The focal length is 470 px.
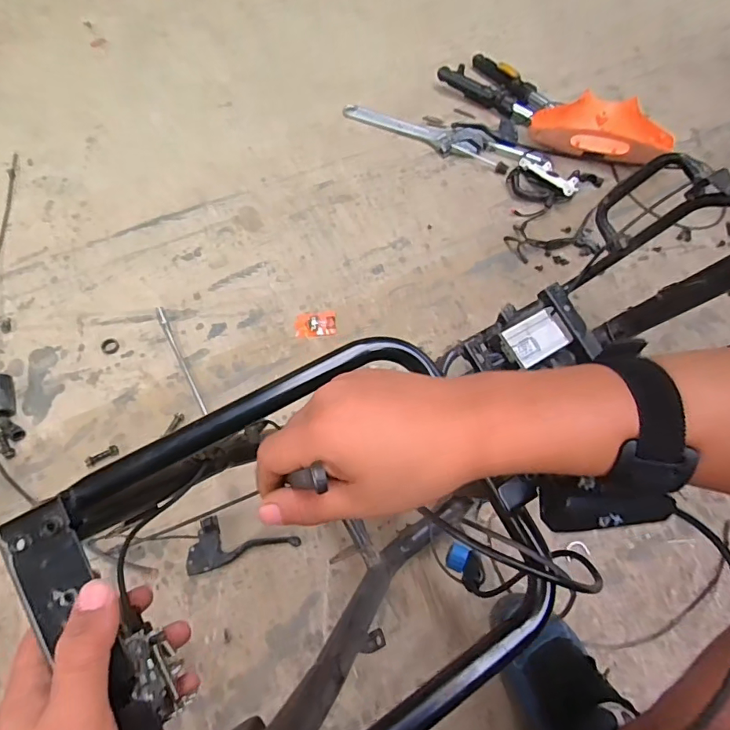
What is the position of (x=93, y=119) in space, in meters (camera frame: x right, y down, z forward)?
(-0.687, -0.622, 1.185)

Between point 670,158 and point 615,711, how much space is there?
2.159 ft

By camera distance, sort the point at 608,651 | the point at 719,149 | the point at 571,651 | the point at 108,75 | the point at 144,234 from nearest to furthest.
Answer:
the point at 571,651
the point at 608,651
the point at 144,234
the point at 719,149
the point at 108,75

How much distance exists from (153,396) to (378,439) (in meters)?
0.686

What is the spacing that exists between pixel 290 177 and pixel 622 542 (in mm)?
971

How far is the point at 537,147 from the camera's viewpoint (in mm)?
1066

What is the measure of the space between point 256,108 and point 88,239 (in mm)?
531

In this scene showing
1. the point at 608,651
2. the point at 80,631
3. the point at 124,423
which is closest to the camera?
the point at 80,631

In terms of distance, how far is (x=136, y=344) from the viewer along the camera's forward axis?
860mm

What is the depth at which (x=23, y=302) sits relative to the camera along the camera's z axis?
90.6 centimetres

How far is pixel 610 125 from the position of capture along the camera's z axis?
1.065m

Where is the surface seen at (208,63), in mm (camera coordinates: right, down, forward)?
(-430, -829, 1285)

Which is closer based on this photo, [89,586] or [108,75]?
[89,586]

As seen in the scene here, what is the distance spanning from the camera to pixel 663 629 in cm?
63.3

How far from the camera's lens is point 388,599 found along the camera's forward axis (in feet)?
2.138

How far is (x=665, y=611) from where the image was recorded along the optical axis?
0.650 metres

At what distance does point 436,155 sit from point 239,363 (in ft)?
2.200

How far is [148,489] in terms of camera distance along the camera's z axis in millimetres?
339

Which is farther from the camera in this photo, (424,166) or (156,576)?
(424,166)

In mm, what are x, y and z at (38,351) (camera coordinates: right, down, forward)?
(-598, -25, 857)

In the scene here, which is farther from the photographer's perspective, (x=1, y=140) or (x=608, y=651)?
(x=1, y=140)

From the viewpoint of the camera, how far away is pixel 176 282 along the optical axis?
3.034 feet

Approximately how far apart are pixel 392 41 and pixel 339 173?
572mm
